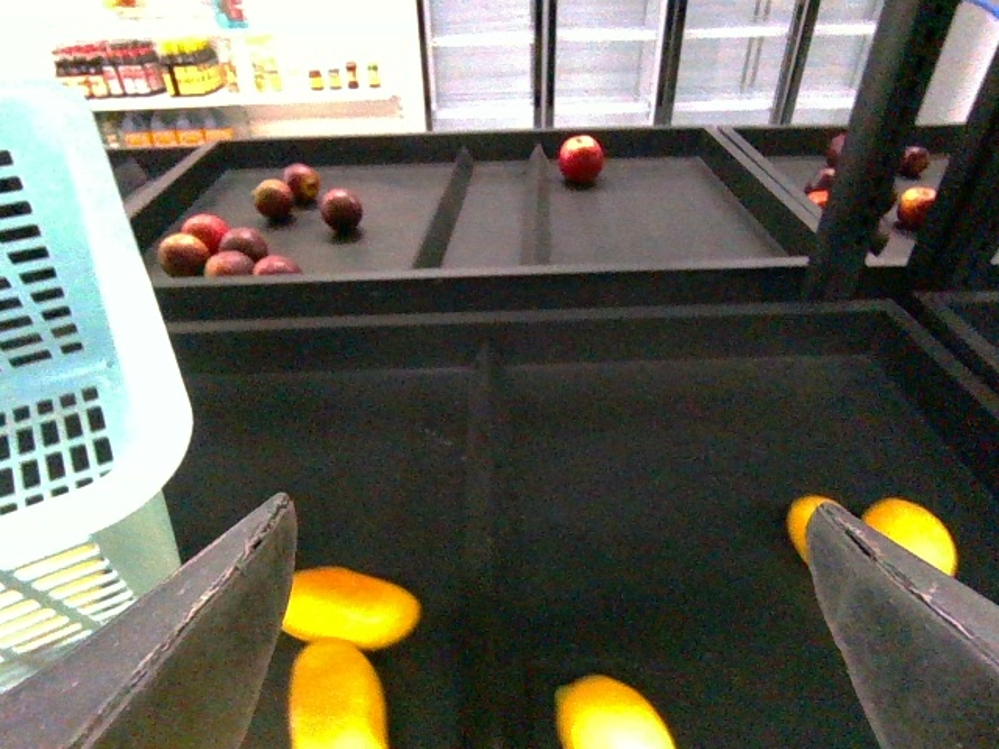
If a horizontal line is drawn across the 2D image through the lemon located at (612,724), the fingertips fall above it.
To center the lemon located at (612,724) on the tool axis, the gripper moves 0.061 metres right and 0.306 metres down.
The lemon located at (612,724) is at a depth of 0.383 metres.
